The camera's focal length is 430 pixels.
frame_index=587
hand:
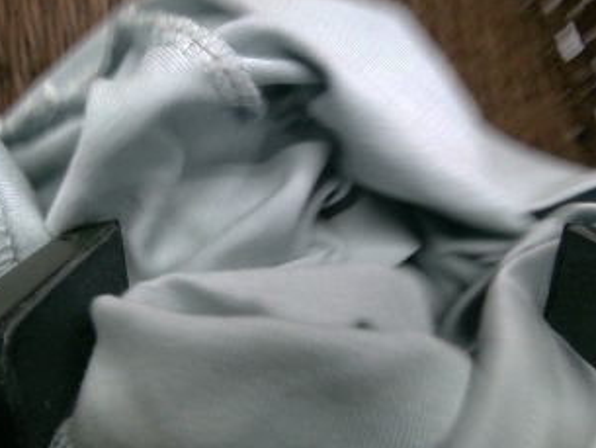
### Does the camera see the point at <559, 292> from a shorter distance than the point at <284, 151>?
yes

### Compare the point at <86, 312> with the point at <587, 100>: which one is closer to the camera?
Weighing the point at <86, 312> against the point at <587, 100> for camera distance, the nearer is the point at <86, 312>.

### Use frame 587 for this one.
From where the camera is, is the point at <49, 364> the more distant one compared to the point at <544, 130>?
no

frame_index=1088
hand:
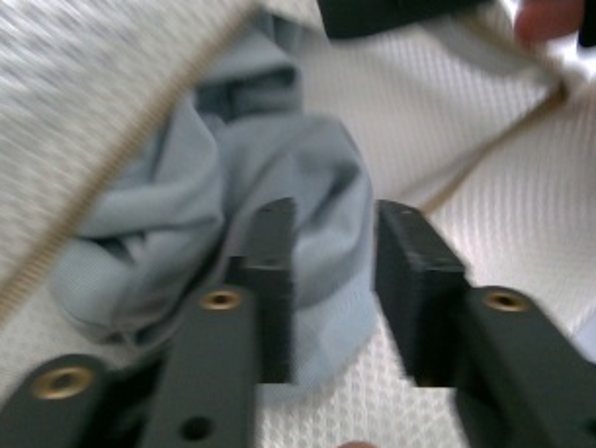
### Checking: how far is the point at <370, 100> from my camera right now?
The estimated depth of the point at <370, 100> from the camera is 198 millimetres.

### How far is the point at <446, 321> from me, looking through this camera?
The distance between the lens and the point at <446, 321> is 73 millimetres.

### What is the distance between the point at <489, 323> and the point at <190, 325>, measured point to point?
Between the point at <489, 323> and the point at <190, 325>, the distance is 45 millimetres.

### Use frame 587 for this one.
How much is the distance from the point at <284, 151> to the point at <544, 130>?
The distance separating the point at <284, 151> and the point at <544, 130> is roughly 115 millimetres.

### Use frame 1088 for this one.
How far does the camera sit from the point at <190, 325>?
The point at <190, 325> appears at a camera distance of 64 millimetres.

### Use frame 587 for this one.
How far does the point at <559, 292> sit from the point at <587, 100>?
Straight-line distance, the point at <587, 100> to the point at <559, 292>: 123 millimetres.

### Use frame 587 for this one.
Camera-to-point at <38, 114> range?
From where the picture was taken, the point at <38, 114> is about 119 millimetres away.

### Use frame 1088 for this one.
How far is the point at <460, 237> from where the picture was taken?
The depth of the point at <460, 237> is 163 millimetres.

